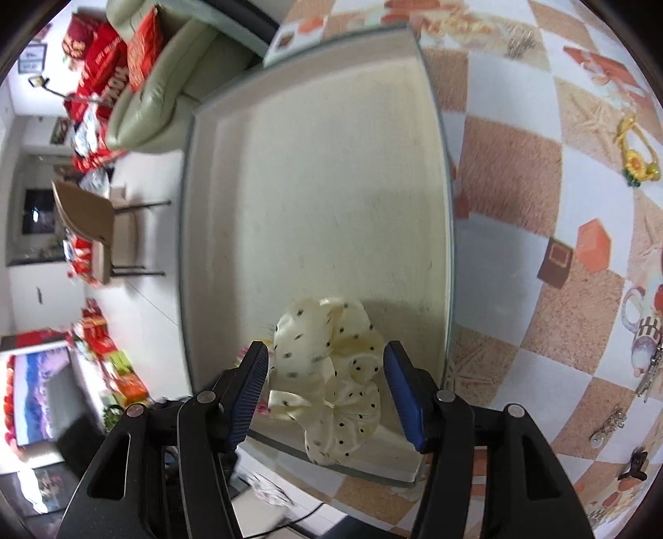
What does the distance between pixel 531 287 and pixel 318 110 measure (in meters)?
0.180

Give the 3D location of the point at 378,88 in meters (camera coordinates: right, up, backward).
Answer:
(0.036, 0.131, -0.133)

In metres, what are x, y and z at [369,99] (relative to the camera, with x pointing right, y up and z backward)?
(0.030, 0.123, -0.137)

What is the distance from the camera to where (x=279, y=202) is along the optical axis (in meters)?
0.175

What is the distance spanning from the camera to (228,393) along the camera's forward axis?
0.264ft

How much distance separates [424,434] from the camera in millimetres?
64

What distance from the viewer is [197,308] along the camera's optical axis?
23.1 centimetres

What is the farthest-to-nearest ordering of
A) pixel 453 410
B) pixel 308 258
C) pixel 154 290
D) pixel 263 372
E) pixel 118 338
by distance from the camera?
pixel 118 338 → pixel 154 290 → pixel 308 258 → pixel 263 372 → pixel 453 410

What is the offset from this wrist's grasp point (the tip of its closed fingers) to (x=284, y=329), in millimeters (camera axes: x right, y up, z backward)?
(-22, 13, 0)

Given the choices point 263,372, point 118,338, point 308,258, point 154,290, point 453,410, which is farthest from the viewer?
point 118,338

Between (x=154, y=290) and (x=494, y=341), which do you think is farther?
(x=154, y=290)

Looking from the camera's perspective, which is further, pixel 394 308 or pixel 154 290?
pixel 154 290

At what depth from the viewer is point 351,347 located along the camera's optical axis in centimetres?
13.0

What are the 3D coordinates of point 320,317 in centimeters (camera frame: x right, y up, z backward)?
(-0.3, -1.7, -12.8)

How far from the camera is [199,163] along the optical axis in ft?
0.687

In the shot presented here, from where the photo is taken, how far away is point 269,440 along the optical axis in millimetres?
169

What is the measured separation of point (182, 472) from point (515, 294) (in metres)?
0.159

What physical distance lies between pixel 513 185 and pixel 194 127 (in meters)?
0.265

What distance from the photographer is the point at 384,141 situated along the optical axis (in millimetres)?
136

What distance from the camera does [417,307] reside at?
0.137 m

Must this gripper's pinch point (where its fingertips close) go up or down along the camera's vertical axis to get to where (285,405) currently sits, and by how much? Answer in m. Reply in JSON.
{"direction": "down", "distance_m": 0.026}

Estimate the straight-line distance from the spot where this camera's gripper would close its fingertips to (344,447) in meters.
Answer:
0.052

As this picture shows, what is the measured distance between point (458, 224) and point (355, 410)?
11.3 cm

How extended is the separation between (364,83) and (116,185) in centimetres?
317.1

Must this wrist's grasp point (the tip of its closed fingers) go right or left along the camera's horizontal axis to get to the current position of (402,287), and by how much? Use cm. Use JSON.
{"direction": "right", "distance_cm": 4.2}

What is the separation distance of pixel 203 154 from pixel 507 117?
0.257 m

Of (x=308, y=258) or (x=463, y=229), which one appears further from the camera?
(x=308, y=258)
